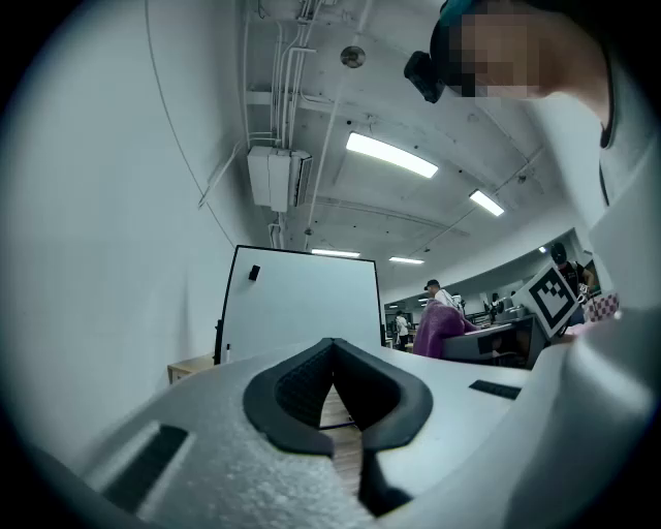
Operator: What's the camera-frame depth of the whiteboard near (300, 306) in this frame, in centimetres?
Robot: 107.7 centimetres, roughly.
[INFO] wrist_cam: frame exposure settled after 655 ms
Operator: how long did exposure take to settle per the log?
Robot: 655 ms
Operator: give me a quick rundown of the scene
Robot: Fisheye view of an indoor workspace with white walls, exposed ceiling pipes and overhead lights. A whiteboard stands past the dark gripper jaws, and there are desks, purple fabric and a black-and-white square marker panel to the right. Someone in a cap is close at the top right, with more people further back.
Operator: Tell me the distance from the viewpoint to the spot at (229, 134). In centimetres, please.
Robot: Close to 126.9 centimetres.
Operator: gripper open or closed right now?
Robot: The gripper is open, with a gap between its dark jaws.
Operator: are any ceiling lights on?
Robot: Yes, several are on.
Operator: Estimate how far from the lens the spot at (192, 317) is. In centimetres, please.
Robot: Close to 103.9 centimetres.
